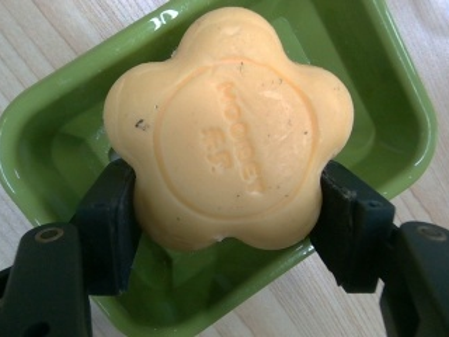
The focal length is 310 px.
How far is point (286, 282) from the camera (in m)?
0.141
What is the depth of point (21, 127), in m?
0.082
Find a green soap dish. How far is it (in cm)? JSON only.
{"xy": [39, 141], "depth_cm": 9.4}
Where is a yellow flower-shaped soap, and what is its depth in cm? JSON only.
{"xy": [230, 127], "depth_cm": 5.5}
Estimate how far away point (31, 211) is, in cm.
8.5
